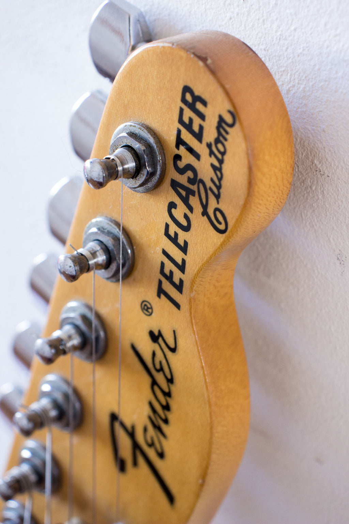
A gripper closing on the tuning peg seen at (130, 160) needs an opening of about 1.6 cm.
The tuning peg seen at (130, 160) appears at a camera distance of 17.9 cm.
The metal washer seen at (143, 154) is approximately 1.6 cm in width.
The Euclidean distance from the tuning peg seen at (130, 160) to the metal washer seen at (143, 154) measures 0.4 cm.
